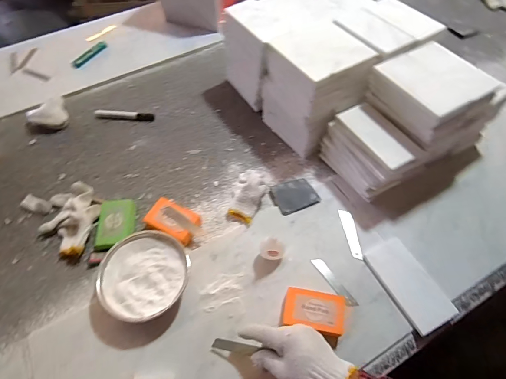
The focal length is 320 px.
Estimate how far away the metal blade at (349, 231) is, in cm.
60.5
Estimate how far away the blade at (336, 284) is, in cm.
55.8
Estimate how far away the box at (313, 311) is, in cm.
51.5
